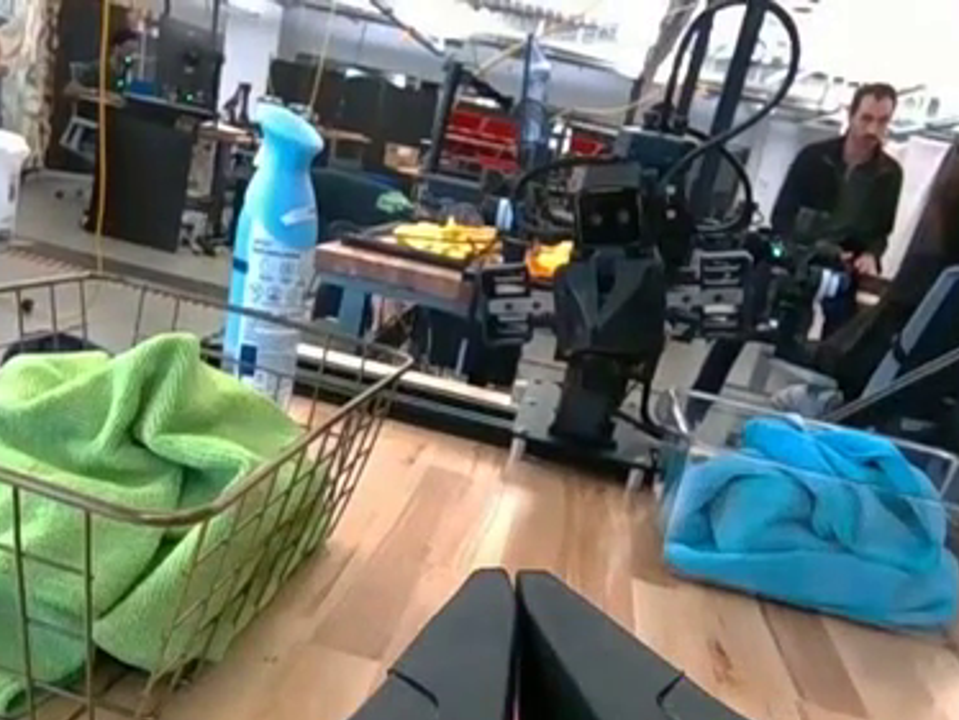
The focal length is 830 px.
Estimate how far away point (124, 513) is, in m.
0.242
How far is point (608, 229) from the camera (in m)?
0.573
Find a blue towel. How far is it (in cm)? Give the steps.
Pixel: (806, 523)
Endpoints: (679, 483), (944, 546)
Size in pixels = √((944 - 679)² + (546 - 483)²) = 272 px
Physical size ≈ 18.5 cm
Depth = focal length × physical size / size in pixels = 830 × 18.5 / 272 = 56.5 cm
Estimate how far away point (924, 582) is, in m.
0.565
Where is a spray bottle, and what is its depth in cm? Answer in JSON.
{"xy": [275, 239], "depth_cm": 62.5}
